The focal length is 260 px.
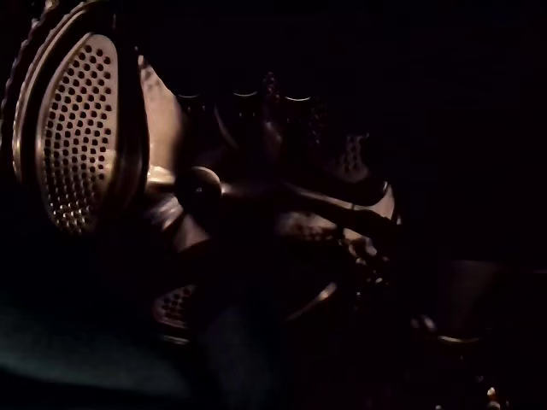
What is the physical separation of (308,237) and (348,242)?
20 mm

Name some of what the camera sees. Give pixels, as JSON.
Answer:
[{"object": "perforated drum paddle", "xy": [78, 137]}]

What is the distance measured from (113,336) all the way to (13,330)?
23mm

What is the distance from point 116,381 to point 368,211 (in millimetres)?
112

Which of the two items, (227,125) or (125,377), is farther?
(227,125)

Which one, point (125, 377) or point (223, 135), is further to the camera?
point (223, 135)

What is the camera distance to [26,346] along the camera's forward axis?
6.3 cm

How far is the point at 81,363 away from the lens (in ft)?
0.21

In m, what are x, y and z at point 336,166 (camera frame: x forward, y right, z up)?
(0.129, 0.028, 0.023)

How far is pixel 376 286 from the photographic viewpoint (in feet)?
0.38

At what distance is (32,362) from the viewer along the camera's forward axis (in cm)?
6.0

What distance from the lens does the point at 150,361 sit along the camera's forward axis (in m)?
0.07

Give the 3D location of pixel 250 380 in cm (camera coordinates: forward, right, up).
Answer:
(9.5, -1.1, -6.1)

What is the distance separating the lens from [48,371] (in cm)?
6.0

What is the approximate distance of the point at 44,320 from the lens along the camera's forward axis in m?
0.07

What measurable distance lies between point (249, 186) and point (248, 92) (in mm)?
67

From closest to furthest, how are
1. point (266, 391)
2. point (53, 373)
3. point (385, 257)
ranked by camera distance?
point (53, 373) → point (266, 391) → point (385, 257)

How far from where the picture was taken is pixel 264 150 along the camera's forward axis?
13.4cm
